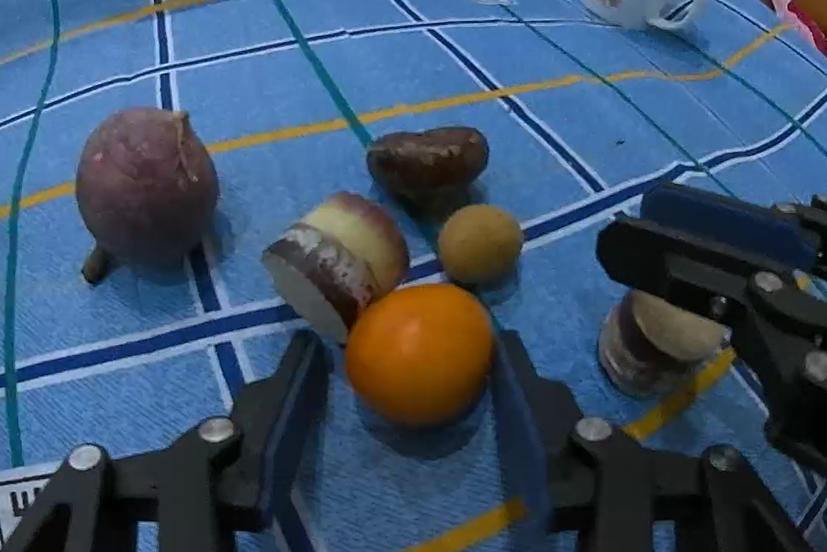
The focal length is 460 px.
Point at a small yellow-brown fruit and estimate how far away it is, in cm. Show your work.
Location: (483, 237)
Opposite edges: (438, 244), (522, 244)
Size in the image = 522 - 438 = 84 px
Physical size ≈ 2.6 cm
Depth = focal length · physical size / size in the image = 460 · 2.6 / 84 = 14.2 cm
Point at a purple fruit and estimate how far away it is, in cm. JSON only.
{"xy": [146, 172], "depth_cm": 10.9}
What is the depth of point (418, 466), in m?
0.107
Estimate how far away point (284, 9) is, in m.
0.257
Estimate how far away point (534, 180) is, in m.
0.178
